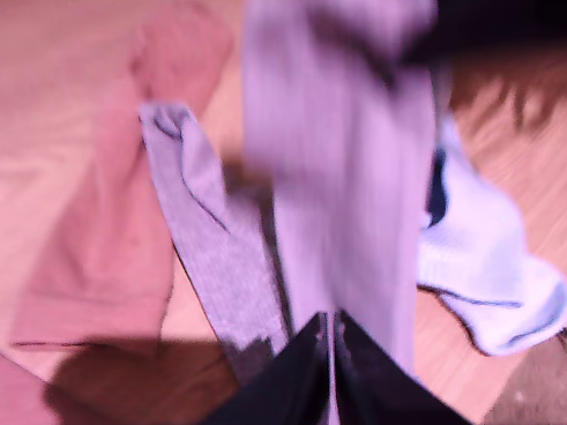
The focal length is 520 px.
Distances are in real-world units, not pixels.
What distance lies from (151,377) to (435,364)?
0.478 ft

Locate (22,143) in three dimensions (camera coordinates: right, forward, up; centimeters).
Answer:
(-15.4, 32.1, 4.1)

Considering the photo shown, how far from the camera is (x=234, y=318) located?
272 millimetres

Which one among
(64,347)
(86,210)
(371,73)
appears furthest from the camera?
(86,210)

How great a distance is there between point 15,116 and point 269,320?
7.97 inches

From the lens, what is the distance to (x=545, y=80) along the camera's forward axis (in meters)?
0.406

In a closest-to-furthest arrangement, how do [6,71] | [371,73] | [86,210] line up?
[371,73]
[86,210]
[6,71]

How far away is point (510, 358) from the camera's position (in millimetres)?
280

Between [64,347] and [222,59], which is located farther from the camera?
[222,59]

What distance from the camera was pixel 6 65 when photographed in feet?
1.155

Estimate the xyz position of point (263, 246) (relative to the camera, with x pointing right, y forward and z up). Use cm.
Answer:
(-1.1, 29.3, -1.9)

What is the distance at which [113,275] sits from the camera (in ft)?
0.918

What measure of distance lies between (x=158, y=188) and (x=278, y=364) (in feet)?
0.663

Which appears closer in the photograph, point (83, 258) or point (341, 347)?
point (341, 347)

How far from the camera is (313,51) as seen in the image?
0.203 meters

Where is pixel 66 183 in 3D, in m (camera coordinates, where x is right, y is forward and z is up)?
(-0.125, 0.310, 0.017)

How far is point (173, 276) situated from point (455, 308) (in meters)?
0.156

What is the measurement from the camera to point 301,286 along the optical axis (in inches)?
10.04

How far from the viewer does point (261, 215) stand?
0.302m

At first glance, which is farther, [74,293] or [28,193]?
[28,193]

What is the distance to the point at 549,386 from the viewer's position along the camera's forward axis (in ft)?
3.469

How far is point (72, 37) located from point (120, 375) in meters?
0.240

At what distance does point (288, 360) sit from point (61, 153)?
26.3 cm
